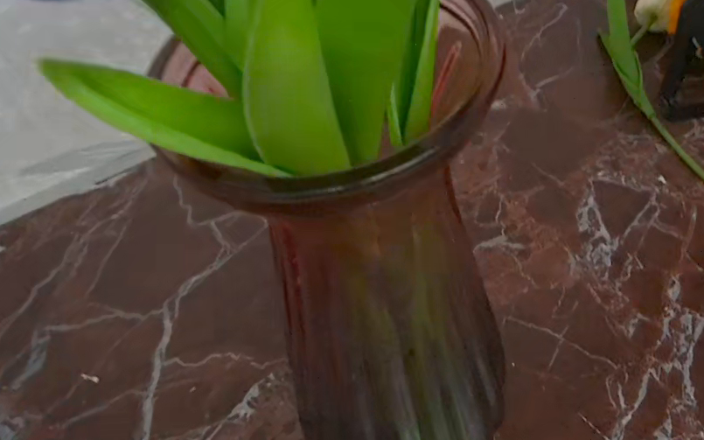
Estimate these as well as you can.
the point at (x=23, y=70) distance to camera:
456 millimetres.
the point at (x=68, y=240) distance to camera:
451 millimetres.
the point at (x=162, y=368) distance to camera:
372 millimetres.
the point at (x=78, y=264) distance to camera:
435 millimetres.
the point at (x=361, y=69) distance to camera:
127 millimetres.
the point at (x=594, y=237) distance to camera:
365 millimetres.
